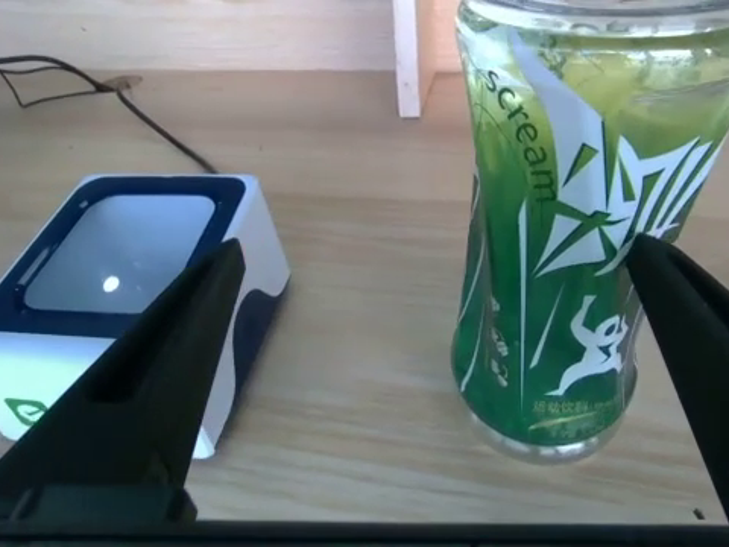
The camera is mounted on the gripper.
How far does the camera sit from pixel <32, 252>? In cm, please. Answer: 21.9
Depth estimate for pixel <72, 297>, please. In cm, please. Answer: 21.0
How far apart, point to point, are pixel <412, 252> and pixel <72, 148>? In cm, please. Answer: 34.0
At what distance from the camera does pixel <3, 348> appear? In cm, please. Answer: 18.5
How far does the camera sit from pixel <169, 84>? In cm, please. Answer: 53.9
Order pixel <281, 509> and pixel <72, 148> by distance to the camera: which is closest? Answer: pixel <281, 509>
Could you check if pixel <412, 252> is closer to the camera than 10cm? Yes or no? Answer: No
